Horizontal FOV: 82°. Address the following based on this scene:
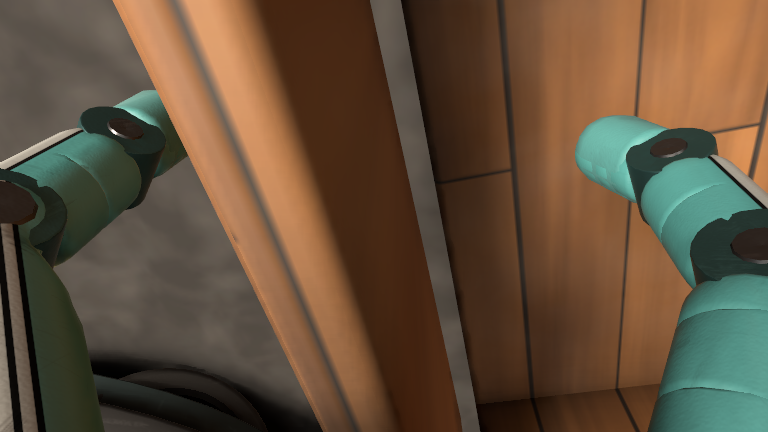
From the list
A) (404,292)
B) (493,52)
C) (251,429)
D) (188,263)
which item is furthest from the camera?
(251,429)

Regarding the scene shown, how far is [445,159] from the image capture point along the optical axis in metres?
0.194

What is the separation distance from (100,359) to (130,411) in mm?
95

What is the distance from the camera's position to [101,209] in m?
0.083

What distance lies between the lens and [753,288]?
6.1cm

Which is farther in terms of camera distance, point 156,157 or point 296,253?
point 156,157

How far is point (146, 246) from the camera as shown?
31.0 cm

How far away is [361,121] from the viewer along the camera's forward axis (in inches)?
3.59

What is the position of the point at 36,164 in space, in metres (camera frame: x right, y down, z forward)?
(-0.060, -0.009, 0.076)

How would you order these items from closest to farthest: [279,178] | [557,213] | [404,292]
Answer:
[279,178] → [404,292] → [557,213]

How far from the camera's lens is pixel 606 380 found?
265 millimetres

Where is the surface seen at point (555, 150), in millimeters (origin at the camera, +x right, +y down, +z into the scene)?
(73, -28, 190)

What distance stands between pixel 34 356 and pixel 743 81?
0.228 metres

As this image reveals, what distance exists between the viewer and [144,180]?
10.0cm

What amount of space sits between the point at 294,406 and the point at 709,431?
0.395 m

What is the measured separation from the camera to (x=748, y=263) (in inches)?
2.58

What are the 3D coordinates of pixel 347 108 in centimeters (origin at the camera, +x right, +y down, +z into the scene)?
(-0.6, -1.9, 7.8)

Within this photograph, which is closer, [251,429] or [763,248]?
[763,248]

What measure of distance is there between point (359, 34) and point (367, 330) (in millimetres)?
80

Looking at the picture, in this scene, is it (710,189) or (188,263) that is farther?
(188,263)

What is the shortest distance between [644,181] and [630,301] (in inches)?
6.44

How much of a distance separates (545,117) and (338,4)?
121 millimetres

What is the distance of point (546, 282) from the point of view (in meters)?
0.228
